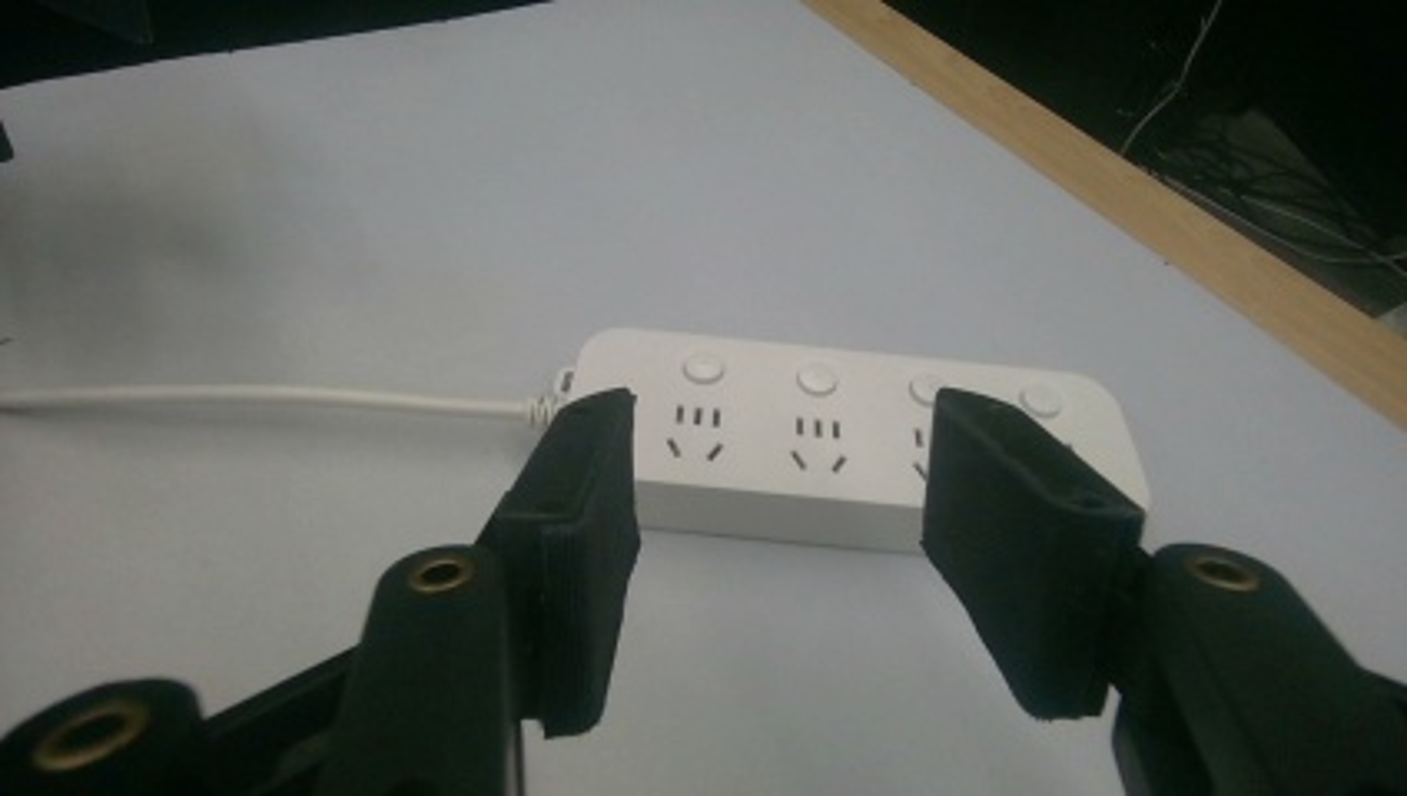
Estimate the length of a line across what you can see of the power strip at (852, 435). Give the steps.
Real span ≈ 7.2 cm
Endpoints: (842, 544), (861, 352)
Span in pixels = √((861 − 842)² + (544 − 352)²) = 193 px
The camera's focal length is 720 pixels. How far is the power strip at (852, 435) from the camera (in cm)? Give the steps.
Distance from the camera = focal length × real span ÷ span in pixels = 720 × 7.2 ÷ 193 = 26.9 cm
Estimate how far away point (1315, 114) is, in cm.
165.3
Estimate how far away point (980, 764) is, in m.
0.22
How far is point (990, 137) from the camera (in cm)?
45.6
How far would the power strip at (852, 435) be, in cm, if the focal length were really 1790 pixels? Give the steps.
Distance from the camera = focal length × real span ÷ span in pixels = 1790 × 7.2 ÷ 193 = 66.8 cm
